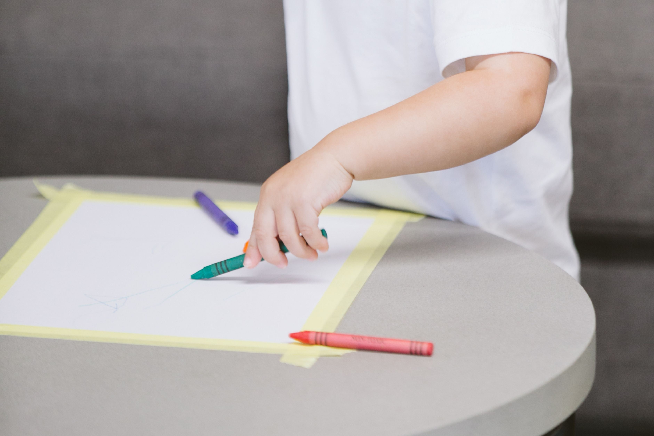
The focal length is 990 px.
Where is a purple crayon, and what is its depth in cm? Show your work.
Location: (216, 213)
Edge pixels: (195, 193), (237, 234)
Span in the image = √((237 - 195)² + (234 - 193)²) = 59 px
Physical span ≈ 4.6 cm
Distance from the camera = focal length · physical span / span in the image = 990 · 4.6 / 59 = 77.2 cm
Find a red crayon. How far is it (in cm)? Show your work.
Location: (364, 343)
Edge pixels: (290, 335), (432, 350)
Span in the image = √((432 - 290)² + (350 - 335)²) = 143 px
Physical span ≈ 8.2 cm
Distance from the camera = focal length · physical span / span in the image = 990 · 8.2 / 143 = 56.8 cm
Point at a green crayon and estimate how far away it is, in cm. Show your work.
Location: (231, 264)
Edge pixels: (191, 277), (325, 232)
Span in the image = √((325 - 191)² + (277 - 232)²) = 141 px
Physical span ≈ 9.5 cm
Distance from the camera = focal length · physical span / span in the image = 990 · 9.5 / 141 = 66.7 cm
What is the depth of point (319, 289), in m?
0.65
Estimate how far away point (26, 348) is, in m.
0.58
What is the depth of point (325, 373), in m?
0.55
